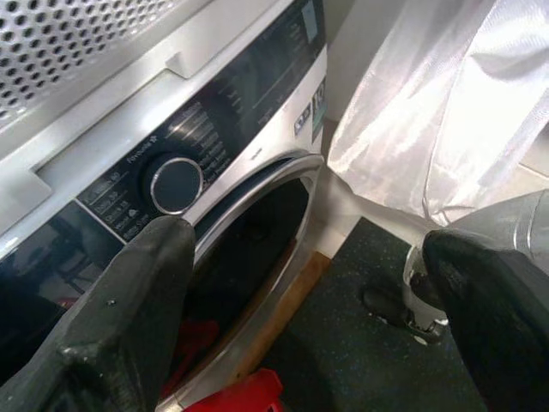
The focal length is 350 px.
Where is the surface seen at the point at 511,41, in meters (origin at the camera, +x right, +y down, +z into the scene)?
(0.235, -0.161, 0.346)

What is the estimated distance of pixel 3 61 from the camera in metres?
0.151

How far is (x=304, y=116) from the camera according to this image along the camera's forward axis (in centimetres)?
43.9

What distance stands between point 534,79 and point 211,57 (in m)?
0.333

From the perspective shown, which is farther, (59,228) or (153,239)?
(59,228)

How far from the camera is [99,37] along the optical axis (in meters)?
0.185

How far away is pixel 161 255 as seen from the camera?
0.244ft

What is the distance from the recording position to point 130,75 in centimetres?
22.1

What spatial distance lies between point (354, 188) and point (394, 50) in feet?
0.848

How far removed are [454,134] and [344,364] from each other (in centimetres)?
58.9

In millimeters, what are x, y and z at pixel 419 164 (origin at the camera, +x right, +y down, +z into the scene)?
(206, -55, 503)

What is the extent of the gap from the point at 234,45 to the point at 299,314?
72.4 centimetres

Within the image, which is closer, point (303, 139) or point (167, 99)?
point (167, 99)

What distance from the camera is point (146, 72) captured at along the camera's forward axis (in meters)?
0.230

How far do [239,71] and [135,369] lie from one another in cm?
28.4

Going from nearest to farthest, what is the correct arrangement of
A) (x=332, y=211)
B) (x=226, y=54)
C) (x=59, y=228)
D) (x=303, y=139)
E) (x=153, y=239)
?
(x=153, y=239) → (x=59, y=228) → (x=226, y=54) → (x=303, y=139) → (x=332, y=211)

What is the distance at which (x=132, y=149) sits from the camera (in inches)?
9.68

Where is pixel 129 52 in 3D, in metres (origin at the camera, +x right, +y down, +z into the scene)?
(-0.089, -0.091, 0.210)

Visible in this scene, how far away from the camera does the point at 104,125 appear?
22.5 cm

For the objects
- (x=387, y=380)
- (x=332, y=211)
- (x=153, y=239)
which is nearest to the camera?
(x=153, y=239)

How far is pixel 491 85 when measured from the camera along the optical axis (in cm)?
38.6

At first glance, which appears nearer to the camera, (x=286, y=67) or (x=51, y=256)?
(x=51, y=256)

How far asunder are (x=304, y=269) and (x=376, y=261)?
19.7 cm
